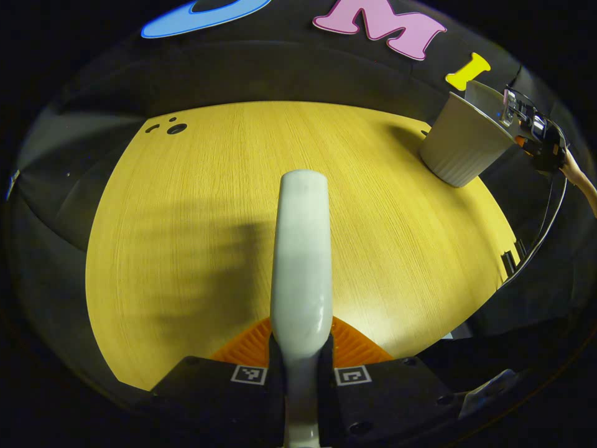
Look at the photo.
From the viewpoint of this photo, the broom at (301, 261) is 11 cm away.
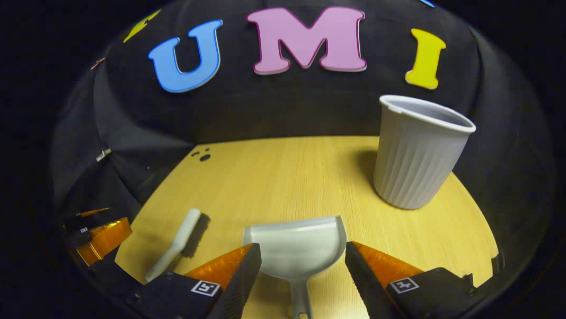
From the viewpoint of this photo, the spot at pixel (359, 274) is 8 cm away.
